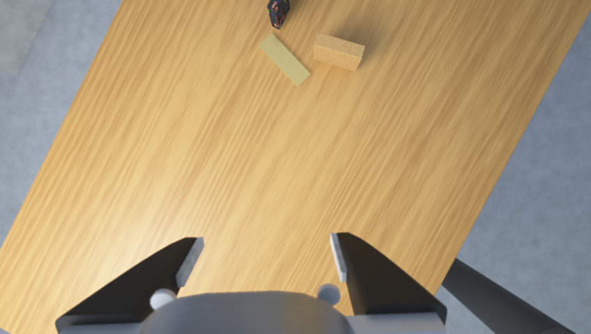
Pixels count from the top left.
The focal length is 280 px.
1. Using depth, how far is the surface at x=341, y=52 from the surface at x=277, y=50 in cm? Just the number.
12.1
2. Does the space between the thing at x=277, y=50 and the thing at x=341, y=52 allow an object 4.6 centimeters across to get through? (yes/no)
no
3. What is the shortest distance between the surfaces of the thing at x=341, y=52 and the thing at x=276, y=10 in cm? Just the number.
7.2
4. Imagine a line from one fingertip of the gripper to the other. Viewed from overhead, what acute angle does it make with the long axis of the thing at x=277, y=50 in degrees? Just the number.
48
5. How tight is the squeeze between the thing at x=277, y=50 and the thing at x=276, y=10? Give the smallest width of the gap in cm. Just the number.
1.1
